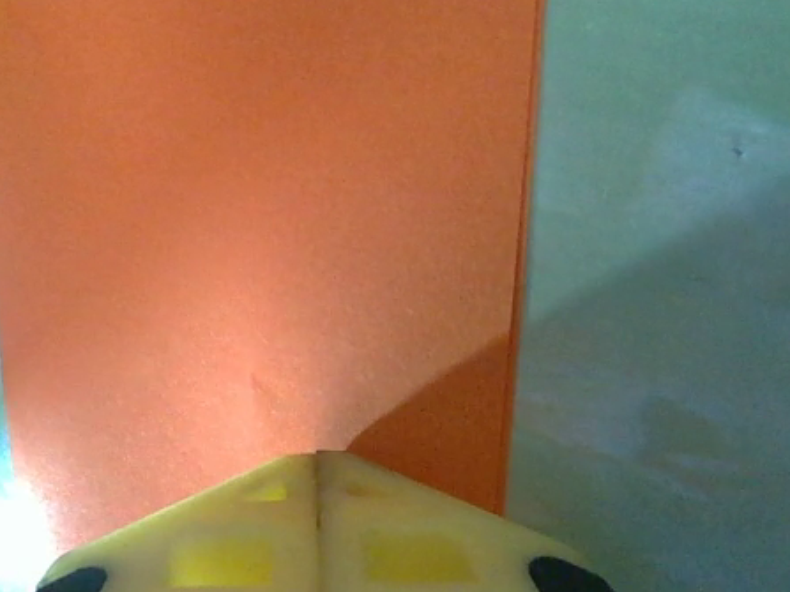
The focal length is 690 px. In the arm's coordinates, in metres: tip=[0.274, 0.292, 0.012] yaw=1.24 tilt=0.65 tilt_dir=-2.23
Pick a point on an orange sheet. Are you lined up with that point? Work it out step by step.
Orange sheet: at (255, 9)
Spot straight below the gripper: (329, 478)
Error right in the image ≈ -0.008 m
Error up in the image ≈ 0.062 m
Image right, in the arm's axes = (cos(yaw), sin(yaw)) = (cos(1.24), sin(1.24)) = (0.325, 0.946)
Image up, in the arm's axes = (-sin(yaw), cos(yaw)) = (-0.946, 0.325)
Move = error right · image right + error up · image up = -0.008 · (0.325, 0.946) + 0.062 · (-0.946, 0.325) = (-0.061, 0.013) m
Target = tip + move = (0.274, 0.292) + (-0.061, 0.013) = (0.213, 0.305) m
Length of the move = √((-0.061)² + 0.013²) = 0.062 m
Lined up (within 0.02 m)? 0.062 ≥ 0.02, so no
